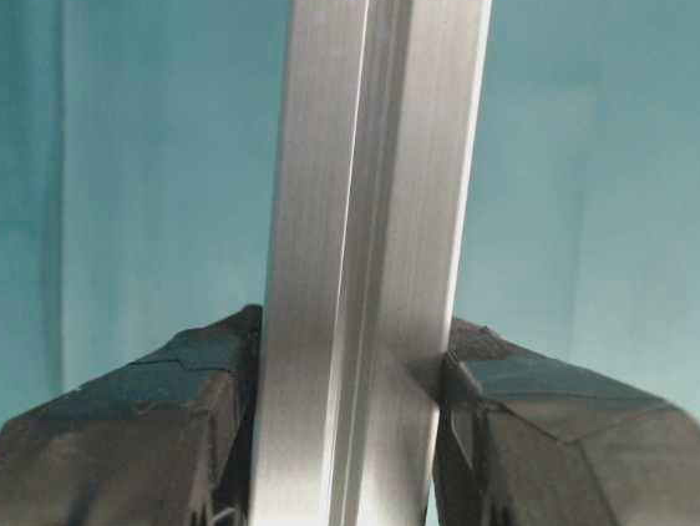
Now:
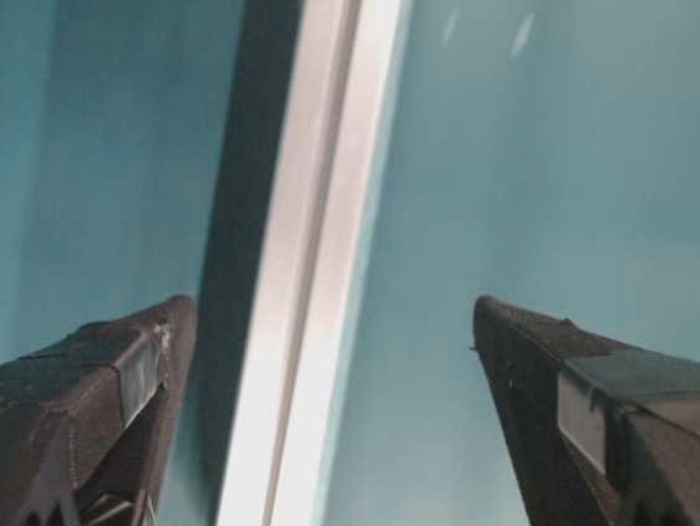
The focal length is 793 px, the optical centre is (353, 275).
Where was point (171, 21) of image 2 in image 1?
[249, 21]
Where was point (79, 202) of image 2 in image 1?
[206, 135]
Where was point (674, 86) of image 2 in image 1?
[567, 29]
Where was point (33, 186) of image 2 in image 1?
[178, 128]
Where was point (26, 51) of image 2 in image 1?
[167, 48]
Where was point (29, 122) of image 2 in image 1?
[173, 90]
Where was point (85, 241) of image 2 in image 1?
[211, 158]
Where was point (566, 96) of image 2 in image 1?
[497, 42]
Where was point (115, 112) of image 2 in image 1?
[221, 80]
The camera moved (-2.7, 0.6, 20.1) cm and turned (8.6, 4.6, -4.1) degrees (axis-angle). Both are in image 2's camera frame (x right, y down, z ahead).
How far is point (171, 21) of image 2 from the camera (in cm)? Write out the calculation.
In image 1: (249, 21)
Lens distortion: small
With the camera's turn undone = (249, 21) rotated by (-8.6, -4.6, 4.1) degrees = (202, 136)
Shift in y = 136 - 21 = 115 px
Pixels from centre = 136 - 275 = -139 px
Depth = (focal length * move down - pixels from centre * move ahead) / shift = (793 * 0.6 - (-139) * 20.1) / 115 = (475.8 - (-2793.9)) / 115 = 3269.7 / 115 = 28.4 cm
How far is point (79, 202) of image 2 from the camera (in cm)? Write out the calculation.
In image 1: (206, 135)
Lens distortion: small
With the camera's turn undone = (206, 135) rotated by (-8.6, -4.6, 4.1) degrees = (148, 242)
Shift in x = 148 - 79 = 69 px
Pixels from centre = 148 - 353 = -205 px
Depth = (focal length * move right - pixels from centre * move ahead) / shift = (793 * (-2.7) - (-205) * 20.1) / 69 = (-2141.1 - (-4120.5)) / 69 = 1979.4 / 69 = 28.7 cm
